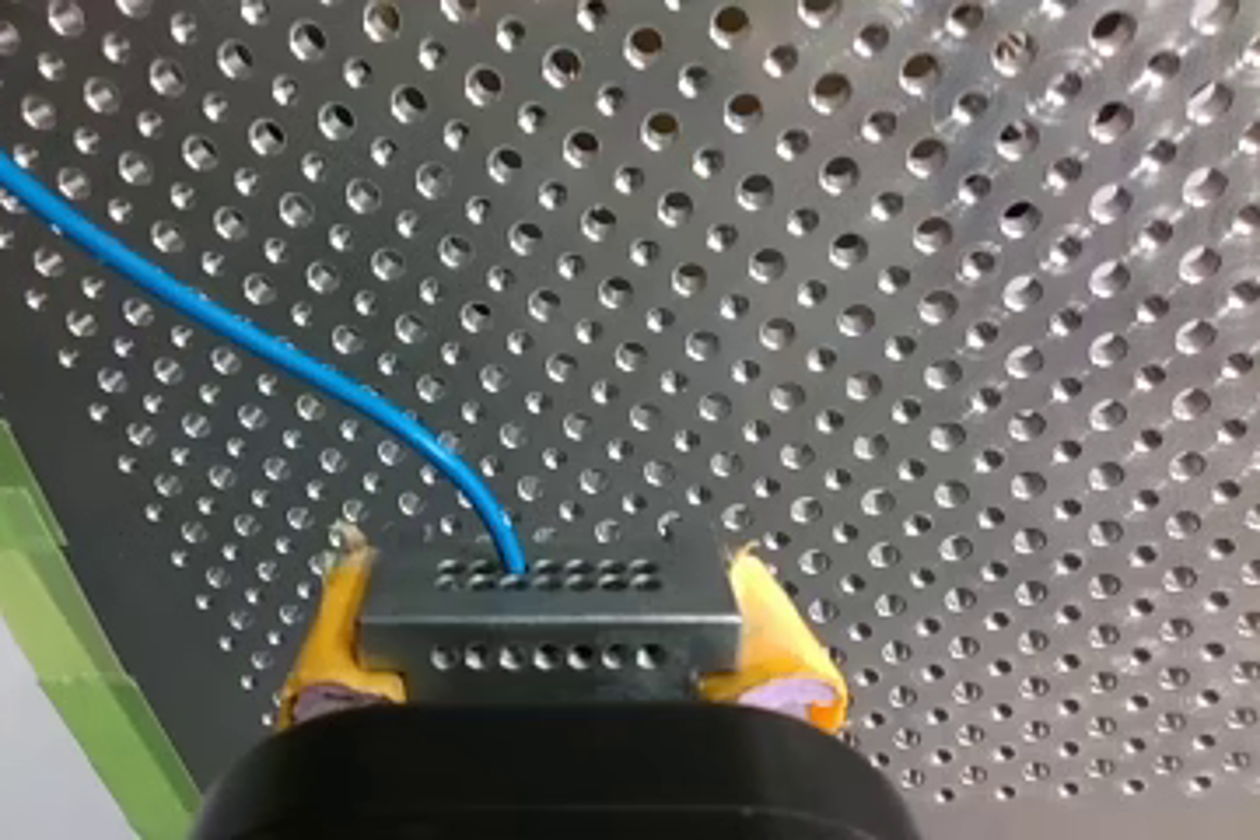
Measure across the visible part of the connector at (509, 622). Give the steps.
Real size ≈ 4.0 cm
Edge pixels: (361, 630), (735, 610)
Apparent size = √((735 - 361)² + (630 - 610)²) = 375 px
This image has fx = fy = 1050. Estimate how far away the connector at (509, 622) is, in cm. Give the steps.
Distance = focal length · real size / apparent size = 1050 · 4.0 / 375 = 11.2 cm
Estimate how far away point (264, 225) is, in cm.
29.0
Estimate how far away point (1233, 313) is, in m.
0.262
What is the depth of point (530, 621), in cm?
11.2
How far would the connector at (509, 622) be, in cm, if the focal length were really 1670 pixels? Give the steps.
Distance = focal length · real size / apparent size = 1670 · 4.0 / 375 = 17.8 cm
